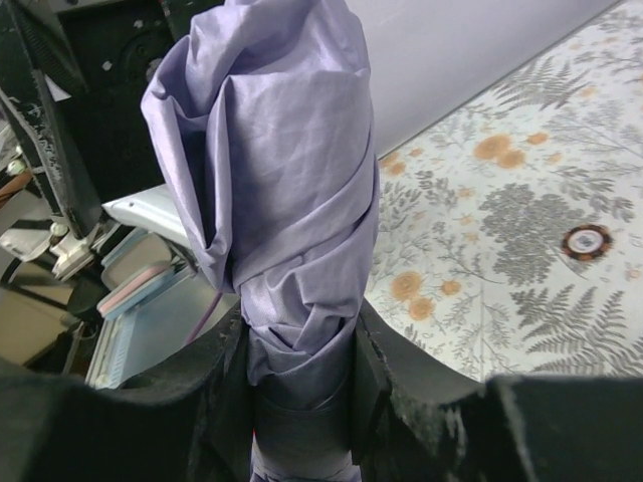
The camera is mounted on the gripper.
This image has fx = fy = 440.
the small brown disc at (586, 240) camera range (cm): 41.5
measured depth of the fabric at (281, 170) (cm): 9.0
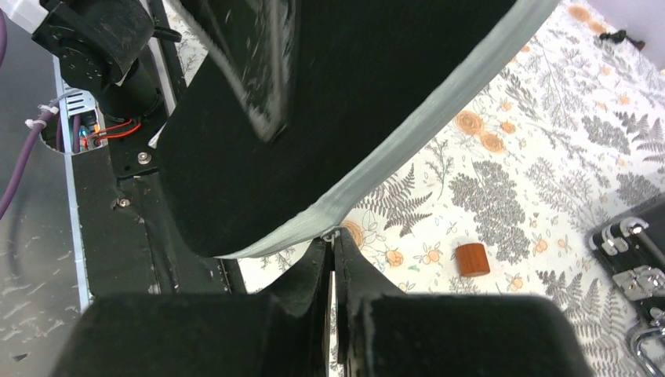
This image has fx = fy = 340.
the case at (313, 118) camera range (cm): 10.7
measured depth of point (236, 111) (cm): 12.6
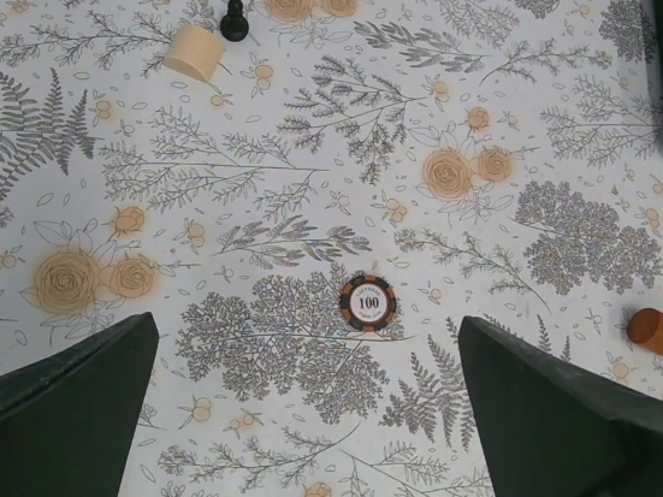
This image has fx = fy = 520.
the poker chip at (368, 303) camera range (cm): 36.0
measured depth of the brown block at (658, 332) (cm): 37.6
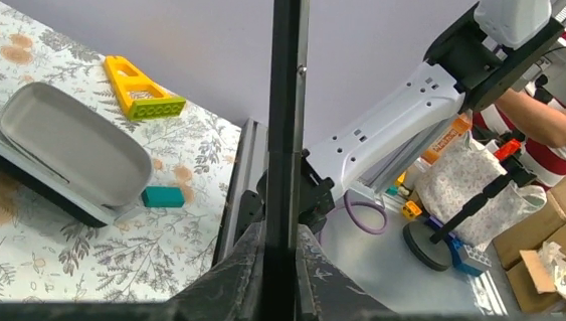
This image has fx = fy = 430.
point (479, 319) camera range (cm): 3.3
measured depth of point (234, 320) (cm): 6.9
